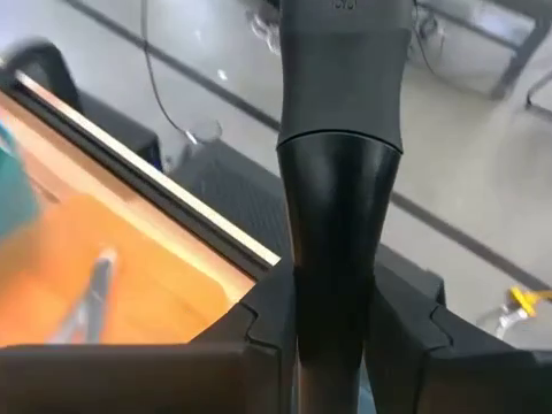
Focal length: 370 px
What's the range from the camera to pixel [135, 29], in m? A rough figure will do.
2.18 m.
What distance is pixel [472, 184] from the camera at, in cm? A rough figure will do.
174 cm.
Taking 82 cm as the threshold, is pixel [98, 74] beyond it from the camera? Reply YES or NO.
YES.
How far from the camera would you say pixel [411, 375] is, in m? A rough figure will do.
0.07 m.
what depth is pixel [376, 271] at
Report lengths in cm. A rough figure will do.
9 cm.
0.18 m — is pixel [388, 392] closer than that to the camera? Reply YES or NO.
YES.
